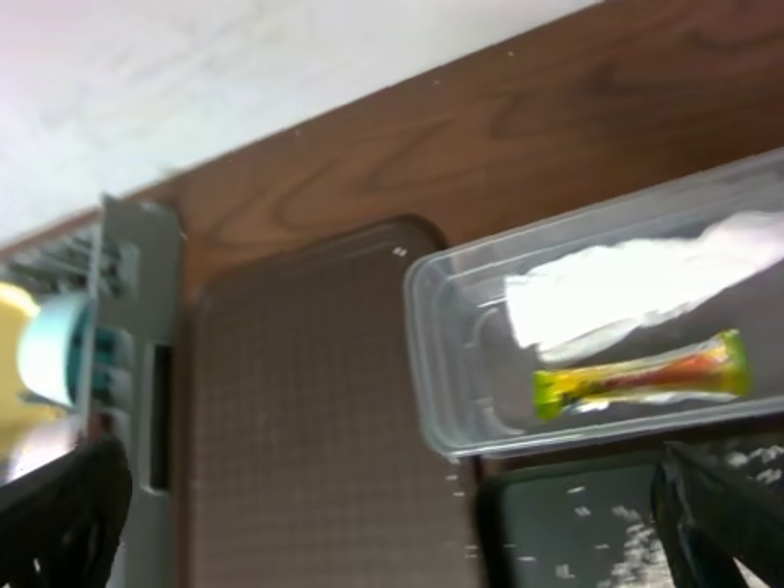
In the photo, the wrapper is found to the right of the gripper.
Ignoring sideways offset, the wrapper is ahead of the fingertips along the approach axis by 22.9 cm.
The tub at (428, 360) sits 26.0 cm from the gripper's fingertips.
The napkin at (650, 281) lies roughly 32.4 cm from the fingertips.
